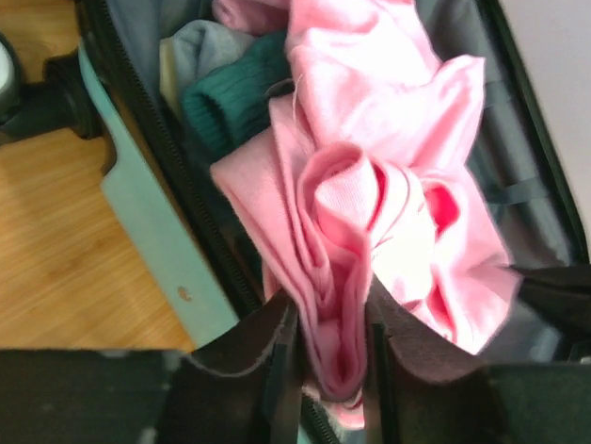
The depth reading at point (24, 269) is 0.231 m.
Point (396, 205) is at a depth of 0.141 m.
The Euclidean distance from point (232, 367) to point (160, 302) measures 0.219 m.
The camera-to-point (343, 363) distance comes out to 0.115 m.
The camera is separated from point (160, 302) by 0.268 m.
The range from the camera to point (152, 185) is 0.183 m.
